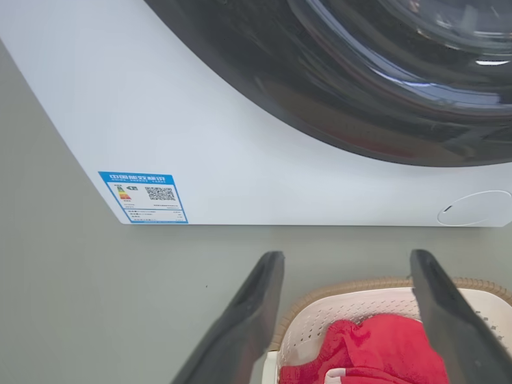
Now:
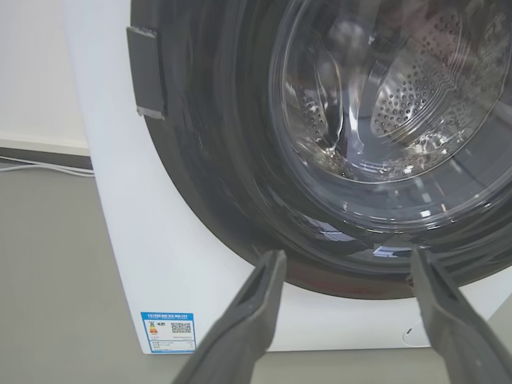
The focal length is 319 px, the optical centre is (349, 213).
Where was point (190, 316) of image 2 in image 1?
[168, 178]
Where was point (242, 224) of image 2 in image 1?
[217, 22]
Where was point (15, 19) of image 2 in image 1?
out of view
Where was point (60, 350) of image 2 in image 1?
[22, 215]
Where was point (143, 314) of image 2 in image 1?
[103, 175]
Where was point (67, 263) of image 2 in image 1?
[16, 108]
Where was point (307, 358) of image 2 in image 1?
[322, 231]
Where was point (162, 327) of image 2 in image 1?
[134, 193]
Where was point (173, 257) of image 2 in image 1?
[117, 90]
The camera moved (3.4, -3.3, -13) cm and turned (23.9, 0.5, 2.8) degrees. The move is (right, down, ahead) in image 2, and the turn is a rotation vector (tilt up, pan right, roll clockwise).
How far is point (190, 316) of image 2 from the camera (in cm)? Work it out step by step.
In image 1: (168, 178)
Lens distortion: small
With the camera's turn undone = (168, 178) rotated by (-23.9, -0.5, -2.8) degrees = (157, 324)
Parallax in x = 157 - 190 = -33 px
Pixels from centre = 157 - 349 = -192 px
Depth = (focal length * move right - pixels from centre * move ahead) / parallax = (319 * 3.4 - (-192) * (-13)) / (-33) = (1084.6 - 2496) / (-33) = -1411.4 / (-33) = 42.8 cm
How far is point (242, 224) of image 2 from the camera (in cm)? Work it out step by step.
In image 1: (217, 22)
Lens distortion: small
With the camera's turn undone = (217, 22) rotated by (-23.9, -0.5, -2.8) degrees = (227, 179)
Parallax in y = 179 - 224 = -45 px
Pixels from centre = 179 - 213 = -34 px
Depth = (focal length * move down - pixels from centre * move ahead) / parallax = (319 * (-3.3) - (-34) * (-13)) / (-45) = (-1052.7 - 442) / (-45) = -1494.7 / (-45) = 33.2 cm
